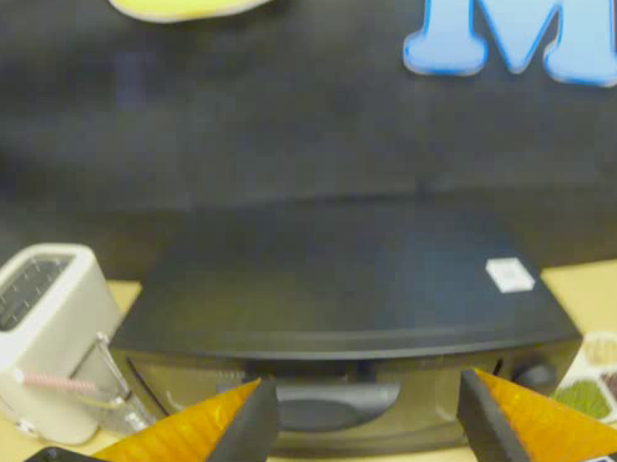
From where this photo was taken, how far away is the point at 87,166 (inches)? 21.2 inches.
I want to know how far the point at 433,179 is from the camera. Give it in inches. 21.4 inches.
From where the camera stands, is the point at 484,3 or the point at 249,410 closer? The point at 249,410.
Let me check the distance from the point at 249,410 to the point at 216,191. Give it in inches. 18.5 inches.
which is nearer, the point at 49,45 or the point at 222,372 The point at 222,372.
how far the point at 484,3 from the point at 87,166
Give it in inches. 24.6 inches.
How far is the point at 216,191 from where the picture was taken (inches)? 22.1 inches.
